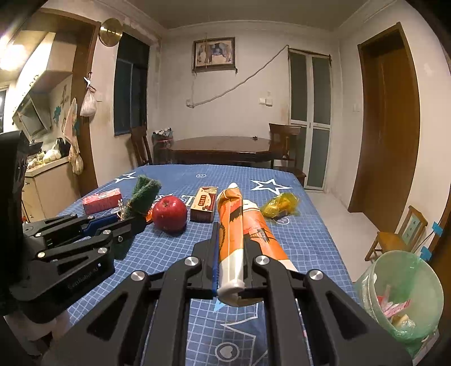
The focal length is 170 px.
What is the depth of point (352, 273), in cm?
87.8
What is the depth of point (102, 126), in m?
1.287
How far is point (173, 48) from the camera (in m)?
1.877
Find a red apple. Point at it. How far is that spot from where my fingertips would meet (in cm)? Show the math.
Where the fingertips would meet: pixel (228, 234), depth ~ 12.9 cm
Red apple: pixel (169, 212), depth ~ 32.3 cm
Ahead = object depth - fingertip depth = 32.3 - 12.9 = 19.4 cm
Right of the fingertips ~ -11.3 cm
Down from the fingertips ~ 1.6 cm
Total distance = sqrt(ahead**2 + right**2 + down**2) = sqrt(19.4**2 + (-11.3)**2 + 1.6**2) = 22.5 cm
